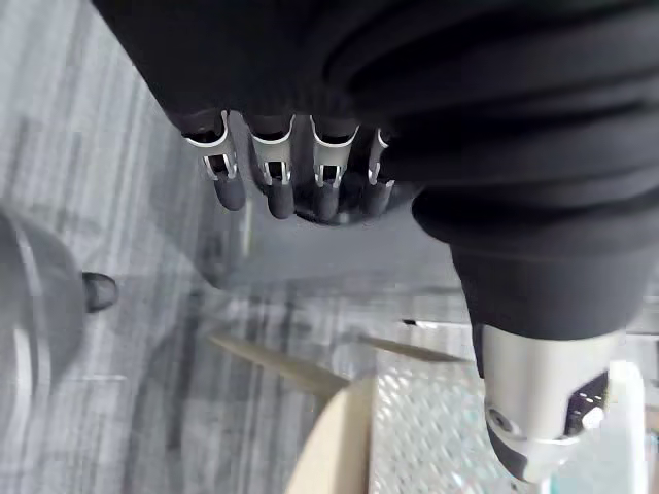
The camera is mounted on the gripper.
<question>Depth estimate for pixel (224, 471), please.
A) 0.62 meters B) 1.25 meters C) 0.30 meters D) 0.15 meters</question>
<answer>A)</answer>
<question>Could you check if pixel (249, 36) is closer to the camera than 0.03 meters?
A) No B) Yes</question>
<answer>A)</answer>
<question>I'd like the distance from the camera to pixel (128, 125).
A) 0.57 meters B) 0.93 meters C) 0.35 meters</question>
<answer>A)</answer>
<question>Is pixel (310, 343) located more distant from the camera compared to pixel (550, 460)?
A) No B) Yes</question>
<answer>B)</answer>
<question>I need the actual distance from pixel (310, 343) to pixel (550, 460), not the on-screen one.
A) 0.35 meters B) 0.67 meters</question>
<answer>B)</answer>
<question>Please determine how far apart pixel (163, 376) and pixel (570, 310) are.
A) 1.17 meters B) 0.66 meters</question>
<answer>B)</answer>
